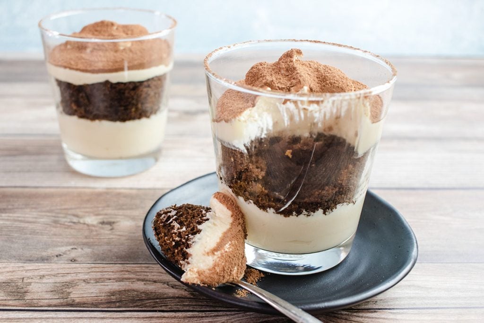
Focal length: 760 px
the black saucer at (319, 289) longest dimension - 0.134 m.
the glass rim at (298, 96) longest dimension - 0.087 m.
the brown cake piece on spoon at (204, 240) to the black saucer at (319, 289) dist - 0.060 m.
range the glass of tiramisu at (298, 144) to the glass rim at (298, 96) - 0.025 m.
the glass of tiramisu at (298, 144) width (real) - 0.078 m.
